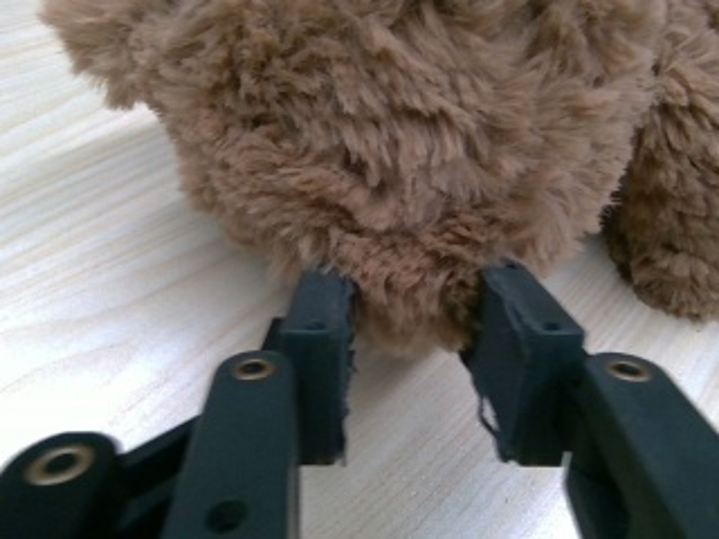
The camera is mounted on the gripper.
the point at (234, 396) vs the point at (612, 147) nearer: The point at (234, 396)
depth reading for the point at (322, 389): 7 cm
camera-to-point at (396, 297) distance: 9 cm
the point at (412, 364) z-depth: 16 cm
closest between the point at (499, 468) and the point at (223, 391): The point at (223, 391)
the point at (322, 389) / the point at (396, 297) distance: 3 cm
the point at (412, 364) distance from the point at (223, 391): 10 cm
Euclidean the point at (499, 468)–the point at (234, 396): 10 cm
